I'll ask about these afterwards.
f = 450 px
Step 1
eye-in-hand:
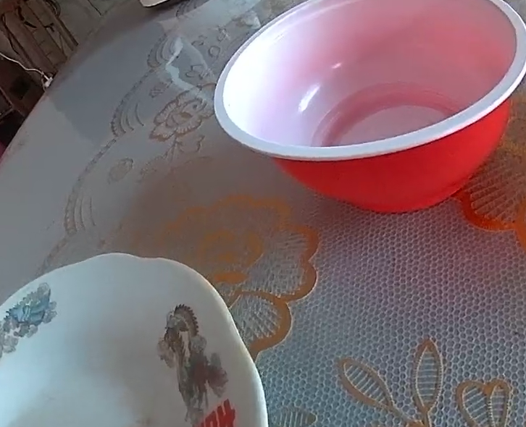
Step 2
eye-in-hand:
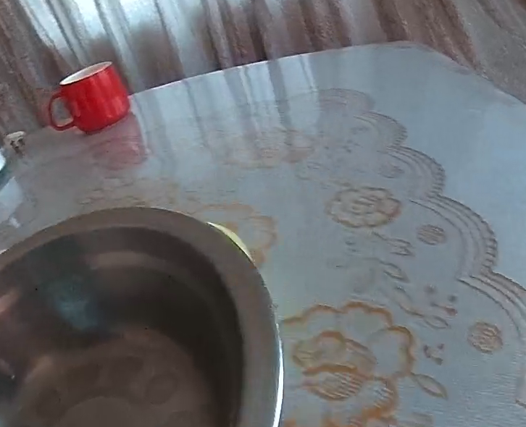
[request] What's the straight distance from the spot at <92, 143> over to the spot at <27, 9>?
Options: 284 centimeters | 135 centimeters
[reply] 135 centimeters
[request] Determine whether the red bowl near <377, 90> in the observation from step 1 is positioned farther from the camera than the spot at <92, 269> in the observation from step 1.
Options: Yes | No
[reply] Yes
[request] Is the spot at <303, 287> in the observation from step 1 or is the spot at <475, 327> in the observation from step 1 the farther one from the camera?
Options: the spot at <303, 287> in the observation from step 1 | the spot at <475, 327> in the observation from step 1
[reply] the spot at <303, 287> in the observation from step 1
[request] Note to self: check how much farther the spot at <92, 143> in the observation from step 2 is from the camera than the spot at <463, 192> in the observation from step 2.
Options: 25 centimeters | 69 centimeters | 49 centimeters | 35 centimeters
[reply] 25 centimeters
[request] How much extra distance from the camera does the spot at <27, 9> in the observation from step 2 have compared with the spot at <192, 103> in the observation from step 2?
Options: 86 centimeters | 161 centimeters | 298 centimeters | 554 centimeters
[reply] 86 centimeters
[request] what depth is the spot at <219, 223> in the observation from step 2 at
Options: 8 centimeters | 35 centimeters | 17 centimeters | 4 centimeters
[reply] 35 centimeters
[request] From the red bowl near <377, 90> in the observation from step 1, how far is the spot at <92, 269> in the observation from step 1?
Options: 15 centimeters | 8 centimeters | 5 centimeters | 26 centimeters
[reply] 15 centimeters
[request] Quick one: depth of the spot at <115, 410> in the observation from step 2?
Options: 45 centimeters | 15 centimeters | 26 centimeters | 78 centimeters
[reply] 15 centimeters
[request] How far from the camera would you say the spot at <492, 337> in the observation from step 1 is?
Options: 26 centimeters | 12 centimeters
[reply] 12 centimeters
